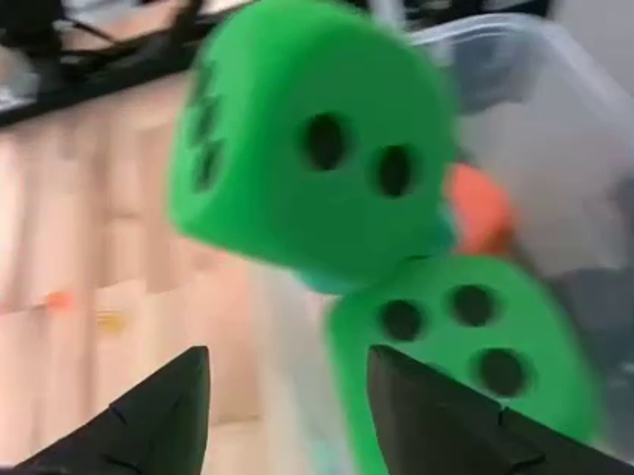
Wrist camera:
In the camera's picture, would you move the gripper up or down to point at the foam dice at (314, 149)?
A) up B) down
A
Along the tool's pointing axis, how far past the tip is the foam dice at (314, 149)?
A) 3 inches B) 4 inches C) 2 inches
C
